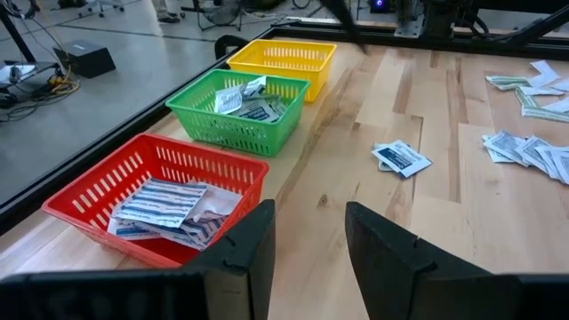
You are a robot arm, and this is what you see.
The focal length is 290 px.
does the green basket at <258, 137> fall within 30 cm of gripper tips yes
If the gripper moves 40 cm in the direction it points, is it still short of the red basket at <158, 156>, or not? no
Looking at the gripper, is the red basket at <158, 156> off to its left or its right? left
